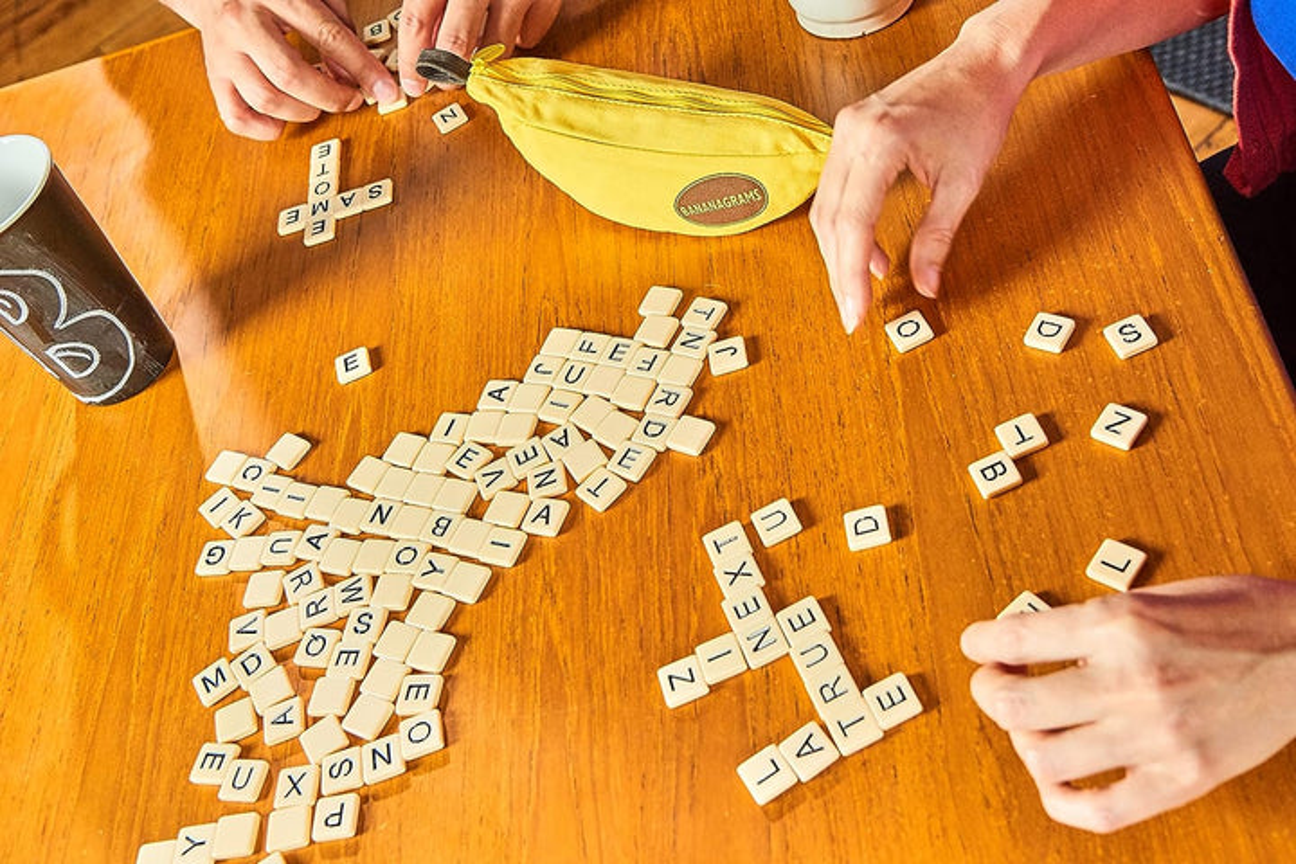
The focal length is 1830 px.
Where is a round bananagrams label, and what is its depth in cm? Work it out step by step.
Location: (722, 200)
Edge pixels: (675, 206), (767, 195)
Apparent size = sqrt((767 - 675)**2 + (206 - 195)**2) = 93 px
Real size ~ 5.0 cm
Depth = focal length * real size / apparent size = 1830 * 5.0 / 93 = 98.4 cm
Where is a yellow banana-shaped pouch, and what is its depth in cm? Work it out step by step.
Location: (648, 143)
Edge pixels: (418, 67), (814, 186)
Apparent size = sqrt((814 - 418)**2 + (186 - 67)**2) = 413 px
Real size ~ 22.2 cm
Depth = focal length * real size / apparent size = 1830 * 22.2 / 413 = 98.4 cm
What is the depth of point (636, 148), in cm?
97.6
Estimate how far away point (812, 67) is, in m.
1.068
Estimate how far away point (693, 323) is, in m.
0.970
